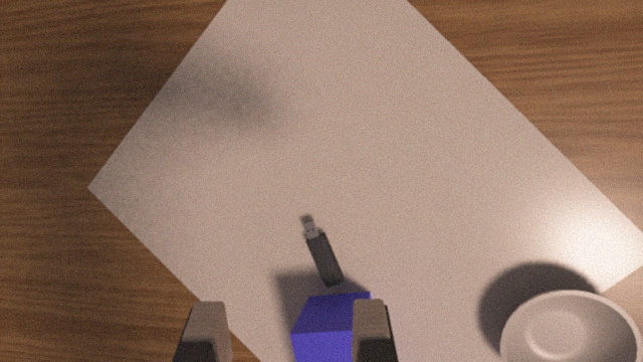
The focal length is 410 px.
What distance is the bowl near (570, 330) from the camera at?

Around 27.5 cm

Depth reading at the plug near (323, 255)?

Around 29.5 cm

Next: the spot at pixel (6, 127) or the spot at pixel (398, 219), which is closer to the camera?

The spot at pixel (398, 219)

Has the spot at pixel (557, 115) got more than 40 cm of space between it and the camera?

No

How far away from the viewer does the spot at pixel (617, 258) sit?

Around 26.4 cm

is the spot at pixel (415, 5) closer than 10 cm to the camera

No

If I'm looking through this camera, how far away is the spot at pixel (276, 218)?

Around 30.8 cm

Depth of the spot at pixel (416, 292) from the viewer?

Around 29.7 cm

